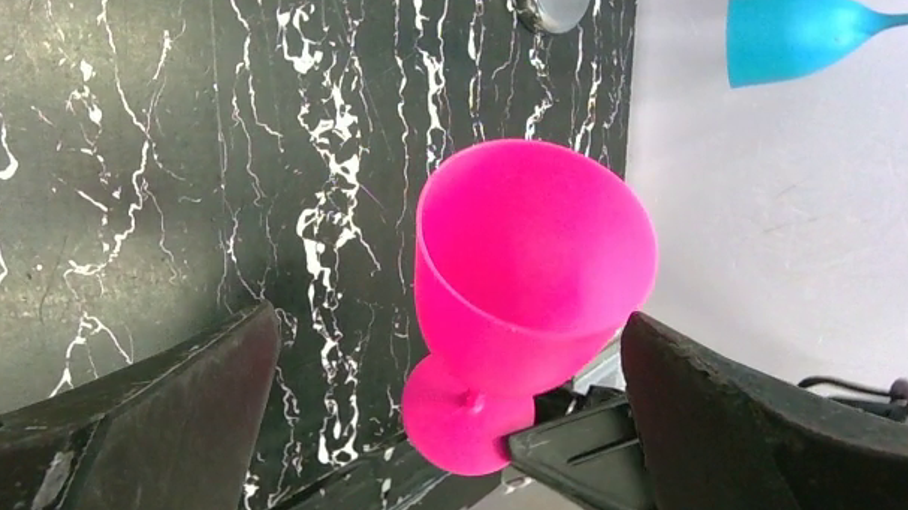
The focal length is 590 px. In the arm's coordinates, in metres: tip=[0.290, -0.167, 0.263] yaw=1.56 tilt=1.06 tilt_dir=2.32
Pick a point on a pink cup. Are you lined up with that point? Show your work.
Pink cup: at (534, 262)
Spot straight below the gripper: (73, 204)
Error right in the image ≈ 0.087 m
Error up in the image ≈ -0.010 m
Image right, in the arm's axes = (cos(yaw), sin(yaw)) = (cos(1.56), sin(1.56)) = (0.011, 1.000)
Image up, in the arm's axes = (-sin(yaw), cos(yaw)) = (-1.000, 0.011)
Move = error right × image right + error up × image up = 0.087 × (0.011, 1.000) + (-0.010) × (-1.000, 0.011) = (0.011, 0.087) m
New position = tip + move = (0.290, -0.167) + (0.011, 0.087) = (0.301, -0.080) m
Length of the move = √(0.011² + 0.087²) = 0.088 m
Lined up (within 0.02 m)? 0.088 ≥ 0.02, so no
